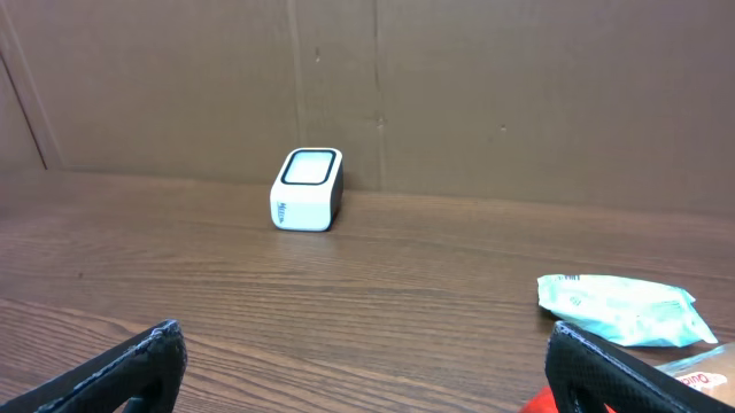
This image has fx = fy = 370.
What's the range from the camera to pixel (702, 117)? 488 mm
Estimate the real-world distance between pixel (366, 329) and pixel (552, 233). 303 mm
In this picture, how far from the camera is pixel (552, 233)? 503 mm
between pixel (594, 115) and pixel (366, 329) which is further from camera Pixel (594, 115)
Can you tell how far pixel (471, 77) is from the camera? 552 mm
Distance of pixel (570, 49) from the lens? 501 mm
